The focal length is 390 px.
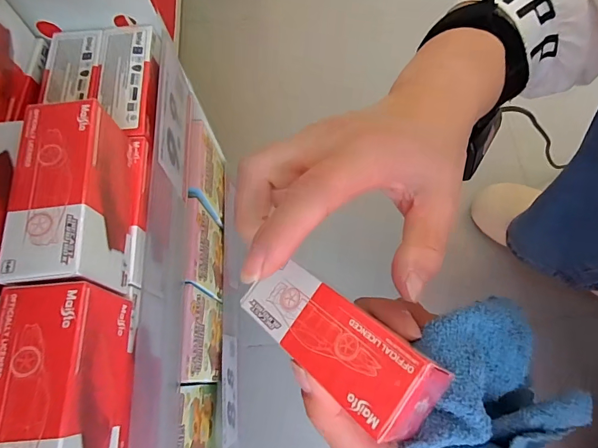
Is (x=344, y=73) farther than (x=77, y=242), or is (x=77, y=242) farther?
(x=344, y=73)

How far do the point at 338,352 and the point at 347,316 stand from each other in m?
0.01

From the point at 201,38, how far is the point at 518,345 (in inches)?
30.68

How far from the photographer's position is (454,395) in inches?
6.18

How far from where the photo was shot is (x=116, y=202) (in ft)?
0.65

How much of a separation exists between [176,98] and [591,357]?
0.60m

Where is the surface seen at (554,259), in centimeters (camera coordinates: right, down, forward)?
(31.1, 4.3, 45.0)

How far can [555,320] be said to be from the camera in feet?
1.74

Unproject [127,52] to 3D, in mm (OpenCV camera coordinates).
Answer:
(-107, -108, 256)

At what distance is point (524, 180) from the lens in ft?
2.05

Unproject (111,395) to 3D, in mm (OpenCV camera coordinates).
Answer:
(-80, 74, 171)

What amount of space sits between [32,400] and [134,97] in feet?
0.56

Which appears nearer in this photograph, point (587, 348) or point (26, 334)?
point (26, 334)

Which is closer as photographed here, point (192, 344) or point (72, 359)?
point (72, 359)

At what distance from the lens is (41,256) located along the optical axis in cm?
16.3

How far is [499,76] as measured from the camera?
213 millimetres

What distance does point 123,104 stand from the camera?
0.24m

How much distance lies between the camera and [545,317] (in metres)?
0.53

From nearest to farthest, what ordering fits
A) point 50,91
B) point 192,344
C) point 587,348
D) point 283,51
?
point 50,91
point 192,344
point 587,348
point 283,51

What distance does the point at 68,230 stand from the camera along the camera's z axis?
6.54 inches

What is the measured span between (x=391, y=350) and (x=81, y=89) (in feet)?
0.77

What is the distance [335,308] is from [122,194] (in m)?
0.13

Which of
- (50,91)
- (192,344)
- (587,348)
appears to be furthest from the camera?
(587,348)
